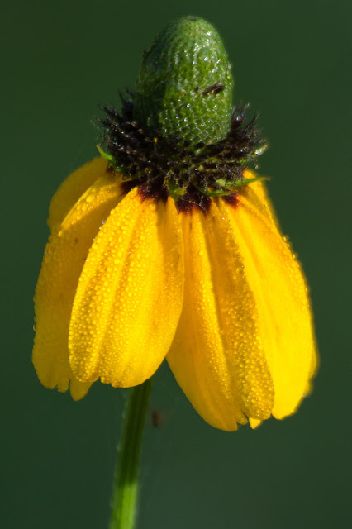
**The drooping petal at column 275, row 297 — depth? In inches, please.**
4.3in

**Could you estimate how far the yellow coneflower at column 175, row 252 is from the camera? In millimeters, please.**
105mm

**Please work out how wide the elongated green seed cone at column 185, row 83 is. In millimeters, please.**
9mm

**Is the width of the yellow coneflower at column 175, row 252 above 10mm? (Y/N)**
Y

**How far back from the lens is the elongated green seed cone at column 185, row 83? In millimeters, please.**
106mm

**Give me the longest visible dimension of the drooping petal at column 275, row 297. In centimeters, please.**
2.4cm

